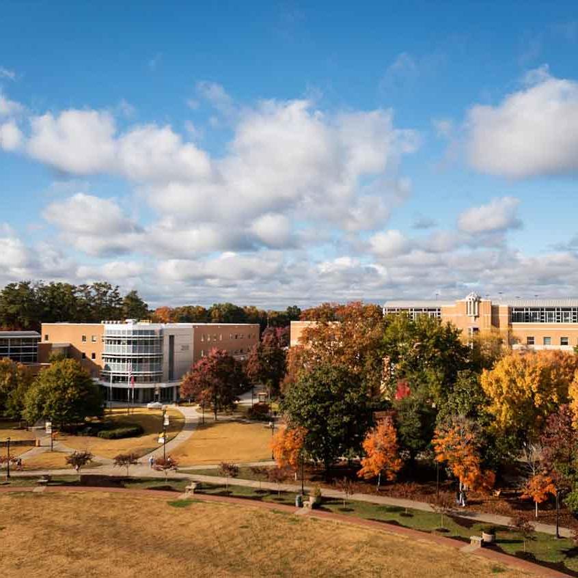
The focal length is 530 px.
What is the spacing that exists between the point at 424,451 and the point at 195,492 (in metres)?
18.6

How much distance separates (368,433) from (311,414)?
491cm

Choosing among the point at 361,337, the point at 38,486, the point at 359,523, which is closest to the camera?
the point at 359,523

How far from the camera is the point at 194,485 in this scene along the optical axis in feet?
134

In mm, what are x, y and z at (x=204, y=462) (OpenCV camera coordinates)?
(-8089, 16603, 50500)

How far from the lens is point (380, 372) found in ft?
183

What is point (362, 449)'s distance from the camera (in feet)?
143

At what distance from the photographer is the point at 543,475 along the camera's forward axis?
3581cm

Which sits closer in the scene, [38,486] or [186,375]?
[38,486]

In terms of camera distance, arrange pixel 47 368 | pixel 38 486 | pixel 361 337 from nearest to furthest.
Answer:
pixel 38 486 < pixel 361 337 < pixel 47 368

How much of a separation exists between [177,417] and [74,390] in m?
16.2

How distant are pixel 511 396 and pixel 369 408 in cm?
1149

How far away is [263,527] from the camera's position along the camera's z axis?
33.3m

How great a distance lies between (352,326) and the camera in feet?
194

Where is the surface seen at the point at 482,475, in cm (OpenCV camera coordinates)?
(1418, 1363, 3856)

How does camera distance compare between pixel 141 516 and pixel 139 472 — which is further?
pixel 139 472

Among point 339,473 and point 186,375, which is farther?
point 186,375

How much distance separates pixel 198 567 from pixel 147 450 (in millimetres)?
29296

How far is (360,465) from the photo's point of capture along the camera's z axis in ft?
158

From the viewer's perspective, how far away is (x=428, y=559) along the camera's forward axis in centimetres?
2875

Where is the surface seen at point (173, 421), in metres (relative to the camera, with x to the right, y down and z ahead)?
(-15.38, 17.66, 70.38)

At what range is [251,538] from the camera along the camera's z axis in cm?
3145

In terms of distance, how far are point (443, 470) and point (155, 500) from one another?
24.3 m
